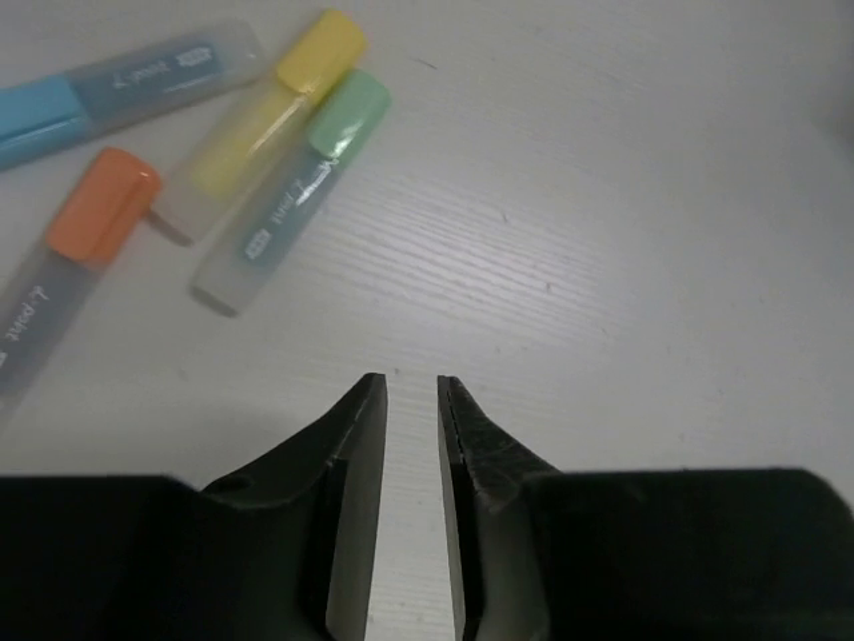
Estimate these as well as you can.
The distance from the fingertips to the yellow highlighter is 13 centimetres.
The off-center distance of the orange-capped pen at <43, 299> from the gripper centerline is 14 centimetres left.
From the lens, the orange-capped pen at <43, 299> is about 19 centimetres away.
